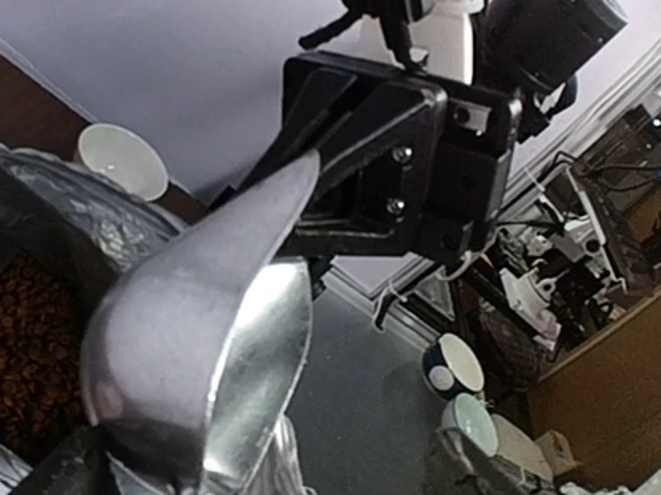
Question: Left/right offset of the scoop at column 198, row 339 with respect to the end effector (cm)?
Answer: 1.2 centimeters to the left

Question: Homework: in the wrist camera image, how far above or below the gripper axis is the scoop at column 198, row 339 (cm)?
Answer: 2.8 centimeters up

Question: what depth is the scoop at column 198, row 339 at
Give it in cm.
Answer: 8.5 centimeters

